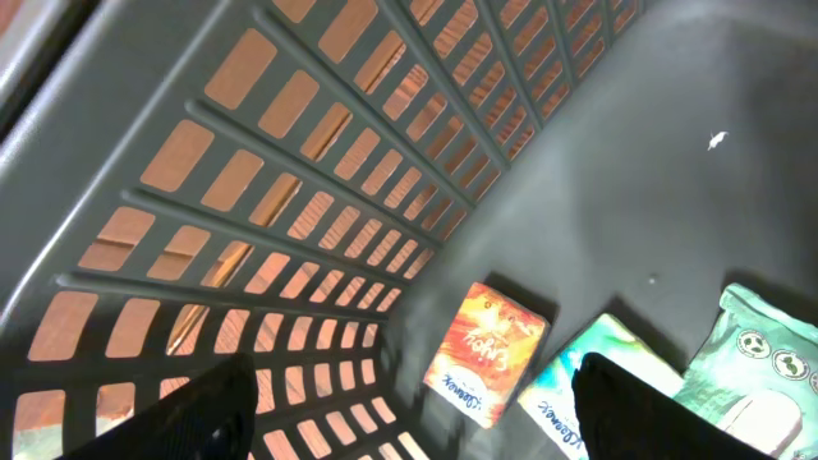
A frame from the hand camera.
In this frame rotated by 180 degrees, is the orange packet at pixel column 481, row 359 to the right or left of the teal packet at pixel column 748, row 390? right
After turning the image 90 degrees clockwise, is the teal packet at pixel column 748, row 390 below or above the orange packet at pixel column 481, row 359? below
